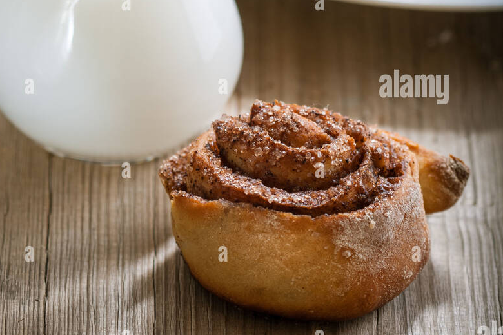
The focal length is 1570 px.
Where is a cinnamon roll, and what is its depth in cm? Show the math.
Position in the image: (305, 209)
Endpoints: (170, 201), (447, 207)
Apparent span = √((447 - 170)² + (207 - 201)²) = 277 px
True span ≈ 7.0 cm
Distance from the camera = focal length · true span / apparent span = 1570 · 7.0 / 277 = 39.7 cm
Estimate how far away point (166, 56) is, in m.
0.427
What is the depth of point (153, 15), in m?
0.424
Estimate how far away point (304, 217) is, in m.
0.388
